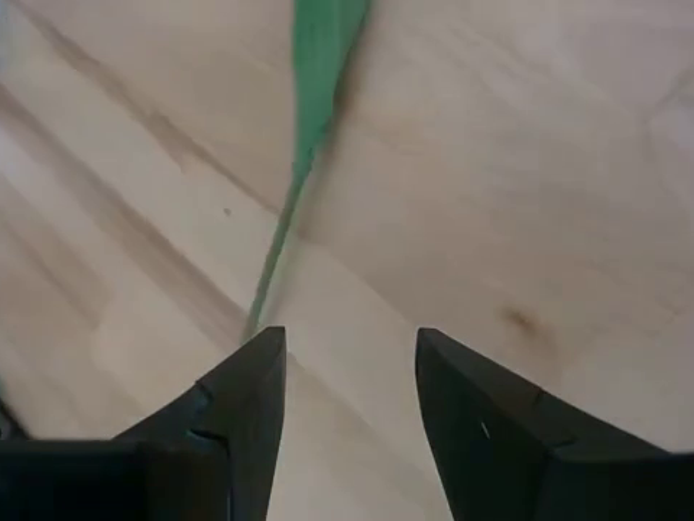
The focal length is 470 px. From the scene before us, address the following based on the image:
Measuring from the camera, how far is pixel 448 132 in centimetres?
16.7

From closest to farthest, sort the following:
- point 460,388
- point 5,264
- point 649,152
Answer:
1. point 460,388
2. point 649,152
3. point 5,264

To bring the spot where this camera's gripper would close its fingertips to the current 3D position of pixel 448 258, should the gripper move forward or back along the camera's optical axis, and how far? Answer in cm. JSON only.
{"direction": "forward", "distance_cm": 6.4}

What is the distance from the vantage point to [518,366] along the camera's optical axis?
0.17 m

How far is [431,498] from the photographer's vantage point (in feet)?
0.63

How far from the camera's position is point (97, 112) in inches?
8.91

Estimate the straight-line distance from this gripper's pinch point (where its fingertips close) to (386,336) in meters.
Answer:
0.08

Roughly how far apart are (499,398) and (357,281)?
11.8 centimetres

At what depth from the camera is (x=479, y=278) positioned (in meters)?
0.17

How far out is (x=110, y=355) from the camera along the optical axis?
25.1cm

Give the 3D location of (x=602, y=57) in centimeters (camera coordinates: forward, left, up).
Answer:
(14.7, -7.7, 6.2)

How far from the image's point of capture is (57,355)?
27.0 cm

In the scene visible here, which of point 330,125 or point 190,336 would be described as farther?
point 190,336

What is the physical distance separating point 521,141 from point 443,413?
10.5 centimetres

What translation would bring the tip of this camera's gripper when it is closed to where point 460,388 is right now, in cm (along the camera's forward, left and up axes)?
(-2.7, -1.8, -0.3)

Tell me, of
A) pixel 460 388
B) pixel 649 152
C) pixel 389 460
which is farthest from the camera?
pixel 389 460

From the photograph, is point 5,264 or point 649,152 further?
point 5,264

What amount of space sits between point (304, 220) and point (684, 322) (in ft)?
0.44

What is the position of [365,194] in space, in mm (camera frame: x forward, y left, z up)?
(182, -7, 25)

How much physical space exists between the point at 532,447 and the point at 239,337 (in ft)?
0.56

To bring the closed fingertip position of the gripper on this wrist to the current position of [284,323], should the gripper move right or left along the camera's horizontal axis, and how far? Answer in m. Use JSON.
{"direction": "left", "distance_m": 0.030}

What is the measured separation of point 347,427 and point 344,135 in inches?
4.80

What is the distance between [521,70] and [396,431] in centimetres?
14.2

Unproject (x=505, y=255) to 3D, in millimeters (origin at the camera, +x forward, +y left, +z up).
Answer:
(167, -54, 2)

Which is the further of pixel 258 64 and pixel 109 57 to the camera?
pixel 109 57

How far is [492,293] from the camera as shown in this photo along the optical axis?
17.0cm

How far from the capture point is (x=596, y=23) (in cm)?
14.7
